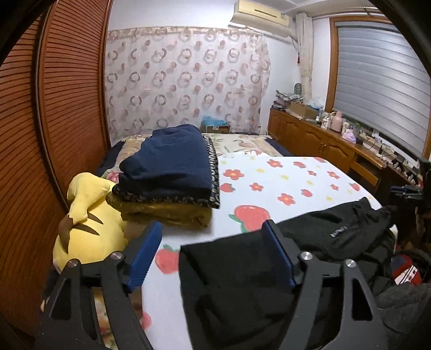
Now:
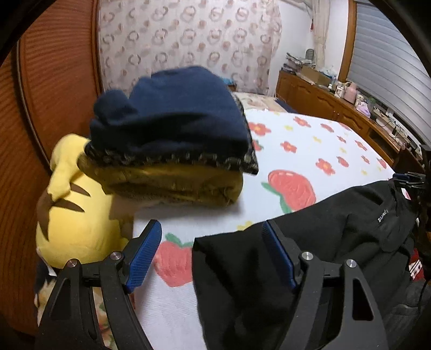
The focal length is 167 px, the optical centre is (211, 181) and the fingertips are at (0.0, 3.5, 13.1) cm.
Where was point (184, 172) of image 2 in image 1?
[175, 207]
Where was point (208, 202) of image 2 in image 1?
[189, 225]
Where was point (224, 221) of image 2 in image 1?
[199, 238]
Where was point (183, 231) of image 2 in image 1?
[174, 243]
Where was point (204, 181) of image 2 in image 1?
[187, 212]
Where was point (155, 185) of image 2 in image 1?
[158, 214]
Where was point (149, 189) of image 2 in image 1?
[154, 217]
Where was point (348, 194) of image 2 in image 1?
[302, 218]
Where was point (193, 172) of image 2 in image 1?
[180, 207]
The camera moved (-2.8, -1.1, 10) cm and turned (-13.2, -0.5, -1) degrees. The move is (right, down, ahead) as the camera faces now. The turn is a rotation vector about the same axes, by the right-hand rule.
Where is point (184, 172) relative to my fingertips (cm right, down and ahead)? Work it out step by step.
In image 1: (175, 207)
Lens distortion: small
With the camera's turn undone = (175, 207) rotated by (13.2, 0.5, 1) degrees = (177, 168)
Parallax in x = 177 − 184 = -7 px, too small to triangulate
Depth ≈ 14.0 cm
Right of the camera = (x − centre x) × depth / focal length = (184 − 211) × 14.0 / 167 = -2.3 cm
Down from the camera = (y − centre y) × depth / focal length = (172 − 181) × 14.0 / 167 = -0.8 cm
From the fingertips = (right, down, depth) − fingertips = (-2.3, -0.8, 14.0) − (0.0, 3.5, 13.1) = (-2.3, -4.3, 0.9) cm
Is that point where the fingertips would close? no
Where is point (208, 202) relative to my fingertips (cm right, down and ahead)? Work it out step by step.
In image 1: (189, 225)
Lens distortion: small
With the camera's turn undone = (189, 225) rotated by (13.2, 0.5, 1) degrees = (191, 185)
Parallax in x = 191 − 208 = -17 px
Pixels from centre = 191 − 211 = -20 px
Depth = (focal length × move right − pixels from centre × move ahead) / parallax = (167 × (-2.8) − (-20) × 10) / (-17) = (-467.6 − (-200)) / (-17) = -267.6 / (-17) = 15.7 cm
Right of the camera = (x − centre x) × depth / focal length = (208 − 211) × 15.7 / 167 = -0.3 cm
Down from the camera = (y − centre y) × depth / focal length = (202 − 181) × 15.7 / 167 = 2.0 cm
From the fingertips = (right, down, depth) − fingertips = (-0.3, 2.0, 15.7) − (0.0, 3.5, 13.1) = (-0.3, -1.5, 2.6) cm
Is that point where the fingertips would close? no
